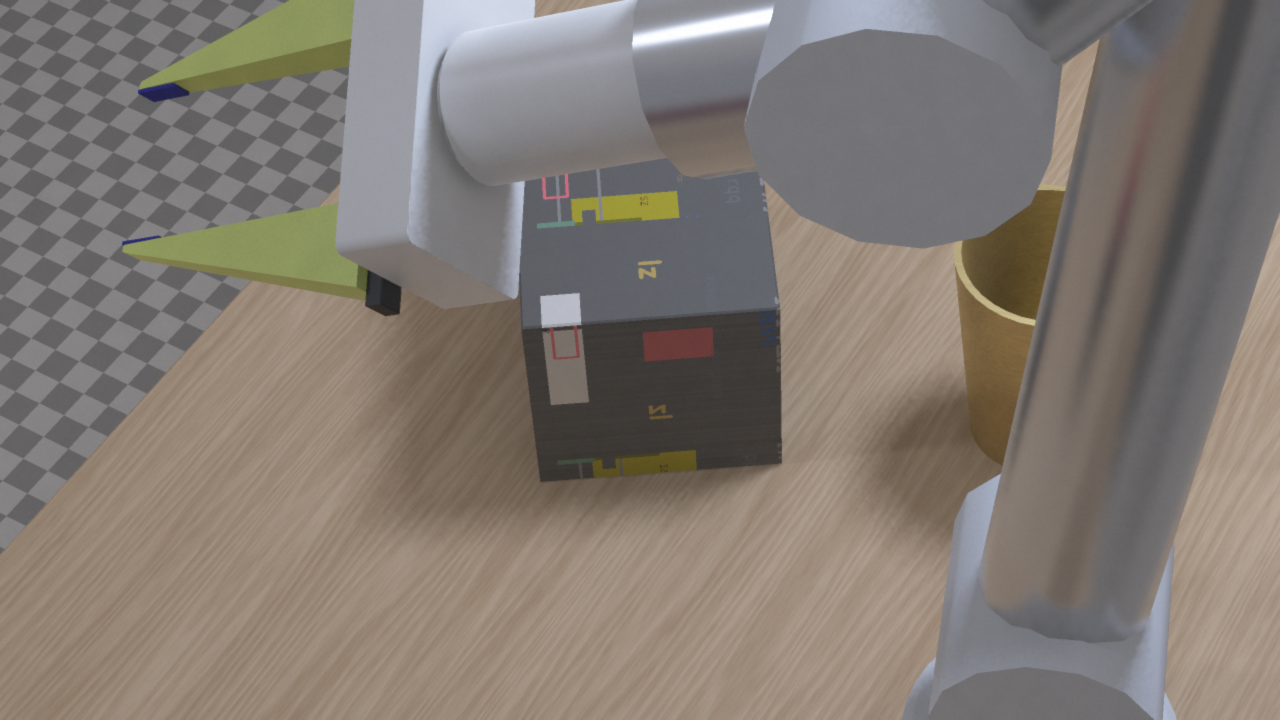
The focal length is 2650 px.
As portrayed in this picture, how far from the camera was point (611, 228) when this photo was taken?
1072 millimetres

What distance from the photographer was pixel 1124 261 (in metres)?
0.745

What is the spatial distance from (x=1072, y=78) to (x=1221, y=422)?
0.215 m

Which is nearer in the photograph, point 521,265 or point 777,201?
point 521,265

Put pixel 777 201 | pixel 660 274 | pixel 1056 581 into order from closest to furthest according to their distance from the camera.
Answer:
pixel 1056 581
pixel 660 274
pixel 777 201

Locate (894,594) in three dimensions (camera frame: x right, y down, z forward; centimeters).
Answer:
(10.3, 9.5, 107.1)

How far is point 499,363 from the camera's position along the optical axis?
1.160 metres

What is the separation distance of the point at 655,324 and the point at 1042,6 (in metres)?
0.400

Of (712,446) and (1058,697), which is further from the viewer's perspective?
(712,446)

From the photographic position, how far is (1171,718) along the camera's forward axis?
0.988 meters

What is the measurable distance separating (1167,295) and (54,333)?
154.7cm

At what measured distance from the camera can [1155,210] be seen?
725mm

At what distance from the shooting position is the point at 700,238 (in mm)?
1066

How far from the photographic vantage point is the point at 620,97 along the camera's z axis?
2.385ft

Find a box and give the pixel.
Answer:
(650, 322)

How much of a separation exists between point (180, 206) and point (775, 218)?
1137 millimetres

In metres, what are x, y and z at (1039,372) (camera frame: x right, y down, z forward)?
(0.122, 0.004, 0.808)

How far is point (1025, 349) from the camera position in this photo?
40.72 inches
